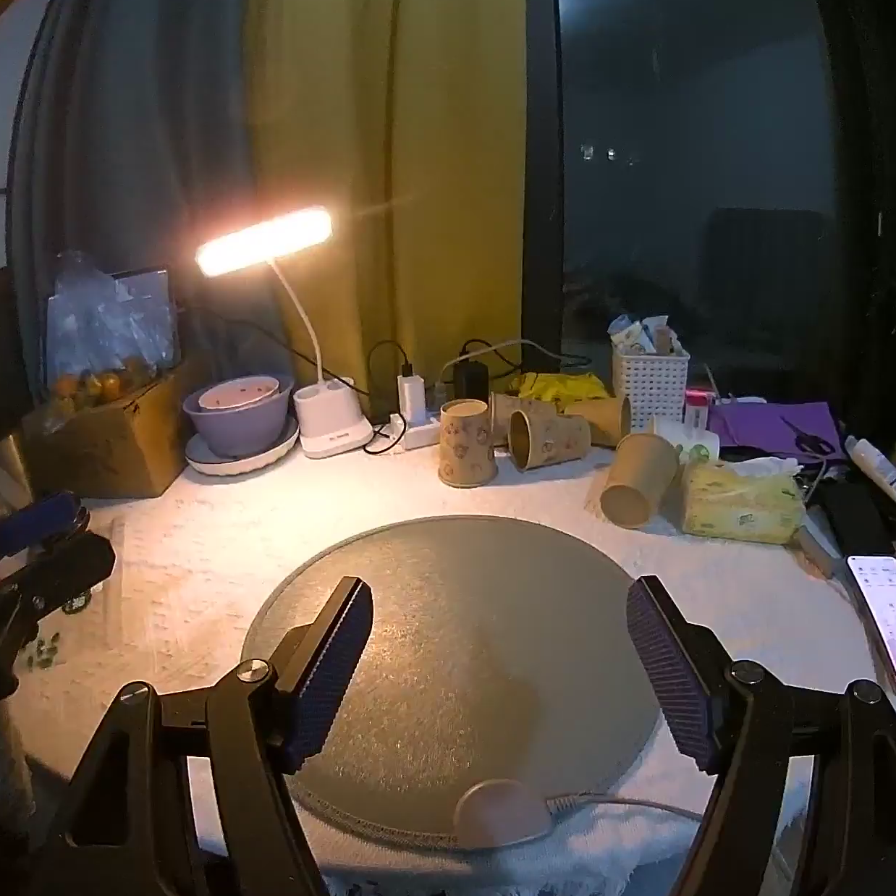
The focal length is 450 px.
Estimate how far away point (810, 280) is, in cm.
80.9
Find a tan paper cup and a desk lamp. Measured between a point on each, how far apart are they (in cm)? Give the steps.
Tan paper cup: pixel (643, 468), depth ~ 41.2 cm
Desk lamp: pixel (334, 425), depth ~ 59.8 cm
Gap across the image ~ 37.7 cm
Depth gap = 59.8 - 41.2 = 18.6 cm
Distance = sqrt(gap across the image**2 + depth gap**2) = sqrt(37.7**2 + 18.6**2) = 42.0 cm
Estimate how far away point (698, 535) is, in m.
0.40
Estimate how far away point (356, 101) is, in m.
0.41
